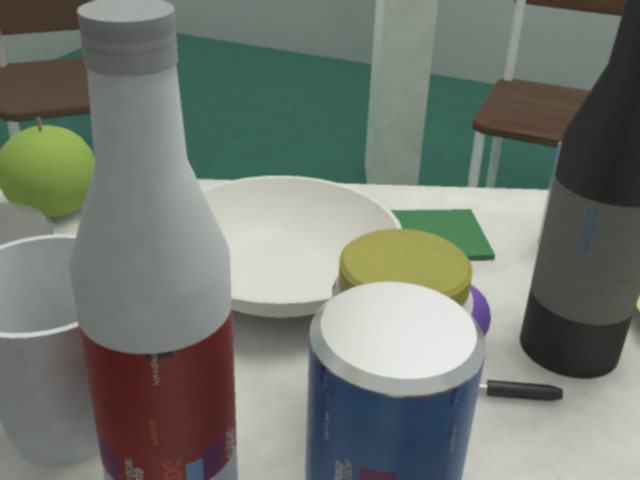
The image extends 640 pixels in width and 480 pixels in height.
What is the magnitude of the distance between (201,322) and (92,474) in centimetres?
14.3

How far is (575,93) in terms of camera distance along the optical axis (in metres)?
2.24

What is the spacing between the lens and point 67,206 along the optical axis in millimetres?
563

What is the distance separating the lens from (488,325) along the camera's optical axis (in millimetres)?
445

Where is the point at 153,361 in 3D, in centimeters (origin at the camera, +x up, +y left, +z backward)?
(-4.4, 6.1, -27.6)

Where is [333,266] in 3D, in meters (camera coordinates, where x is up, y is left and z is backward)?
(-0.019, -0.009, -0.529)

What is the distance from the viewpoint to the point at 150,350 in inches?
10.76

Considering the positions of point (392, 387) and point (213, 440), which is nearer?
point (392, 387)

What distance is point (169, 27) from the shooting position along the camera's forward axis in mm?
237

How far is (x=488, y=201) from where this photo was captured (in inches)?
24.76

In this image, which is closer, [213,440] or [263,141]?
[213,440]

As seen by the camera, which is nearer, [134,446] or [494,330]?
[134,446]

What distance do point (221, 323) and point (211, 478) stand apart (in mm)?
77

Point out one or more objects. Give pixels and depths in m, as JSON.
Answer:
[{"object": "cup", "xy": [43, 359], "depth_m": 0.326}, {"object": "bowl", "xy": [290, 239], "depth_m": 0.557}]

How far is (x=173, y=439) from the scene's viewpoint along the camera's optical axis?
298mm

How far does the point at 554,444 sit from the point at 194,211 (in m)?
0.24

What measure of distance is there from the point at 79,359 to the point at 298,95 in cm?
318.7

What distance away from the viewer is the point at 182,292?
26.6 centimetres
